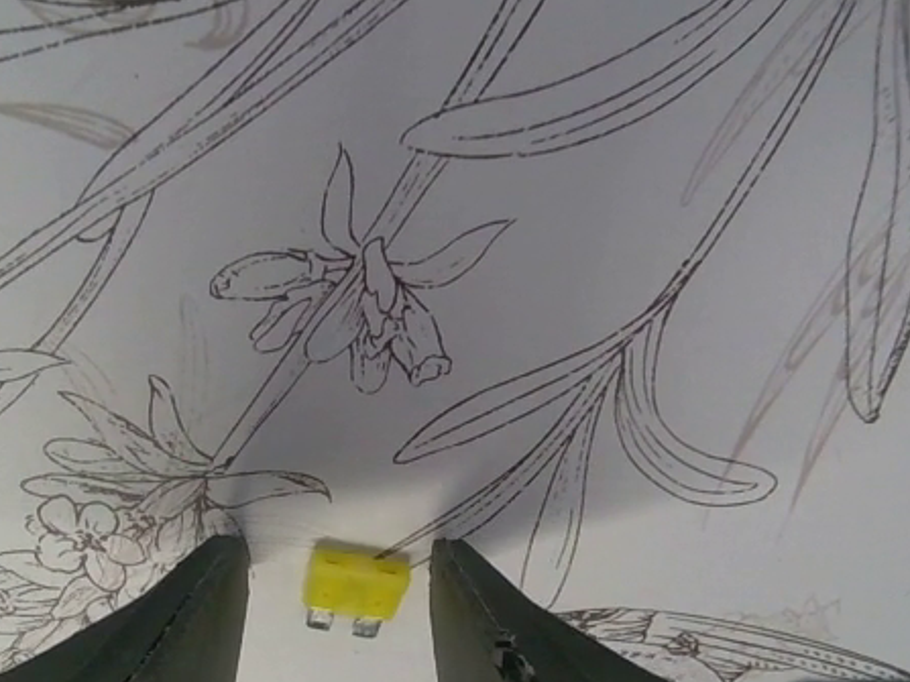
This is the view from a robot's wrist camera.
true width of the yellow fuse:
1.9 centimetres.
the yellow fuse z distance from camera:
15.3 centimetres.
